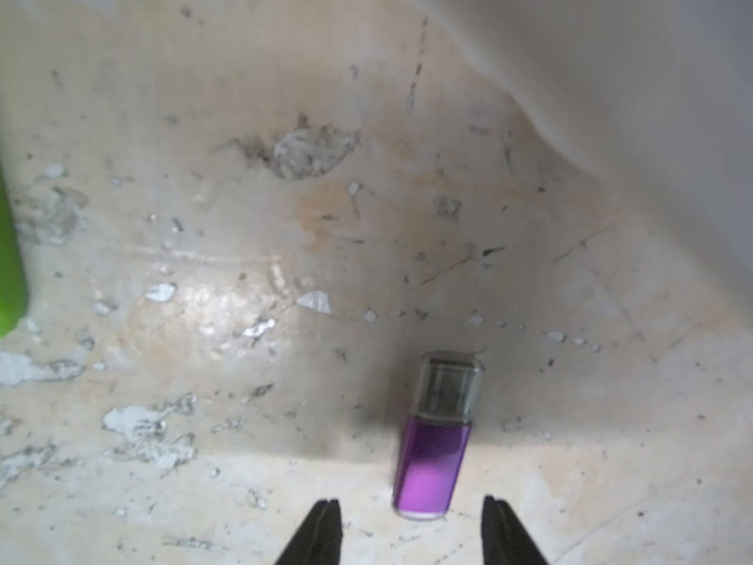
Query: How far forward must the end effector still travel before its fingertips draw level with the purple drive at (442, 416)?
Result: ~13mm
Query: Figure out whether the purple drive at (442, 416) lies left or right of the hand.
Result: Right
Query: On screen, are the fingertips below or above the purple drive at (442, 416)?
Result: Below
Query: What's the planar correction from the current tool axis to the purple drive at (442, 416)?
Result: 11mm right and 22mm up
